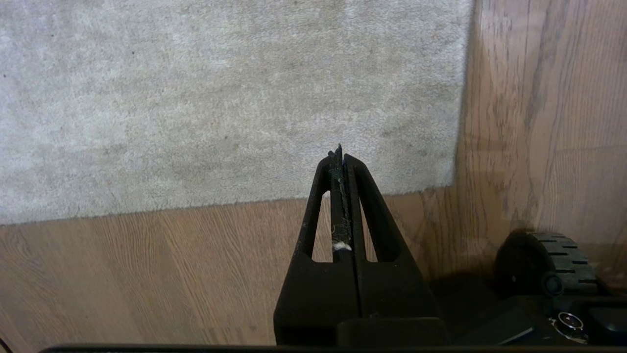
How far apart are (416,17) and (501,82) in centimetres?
15.3

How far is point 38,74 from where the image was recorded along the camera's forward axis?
0.441 m

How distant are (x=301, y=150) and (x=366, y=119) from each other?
0.341 feet

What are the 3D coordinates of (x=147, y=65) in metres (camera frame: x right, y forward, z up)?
(-0.227, 0.430, 0.160)

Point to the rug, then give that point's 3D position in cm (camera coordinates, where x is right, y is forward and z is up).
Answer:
(221,97), at (-13.0, 44.5, 12.0)

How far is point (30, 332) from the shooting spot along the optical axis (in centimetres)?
67.0

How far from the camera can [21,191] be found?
525mm

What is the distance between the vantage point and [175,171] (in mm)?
494

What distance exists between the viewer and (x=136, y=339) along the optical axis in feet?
2.206

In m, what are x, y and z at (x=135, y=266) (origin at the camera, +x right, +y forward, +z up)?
(-0.330, 0.586, -0.153)

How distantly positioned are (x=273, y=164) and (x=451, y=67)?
28.1 cm

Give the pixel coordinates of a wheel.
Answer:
(553,266)

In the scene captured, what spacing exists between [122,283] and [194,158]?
31.9 cm

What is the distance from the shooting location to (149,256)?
57.5 cm

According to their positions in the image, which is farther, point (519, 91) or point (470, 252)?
point (470, 252)

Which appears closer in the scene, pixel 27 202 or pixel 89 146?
pixel 89 146

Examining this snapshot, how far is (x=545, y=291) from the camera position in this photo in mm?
429

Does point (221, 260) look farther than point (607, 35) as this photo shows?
Yes

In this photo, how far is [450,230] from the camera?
0.537 m
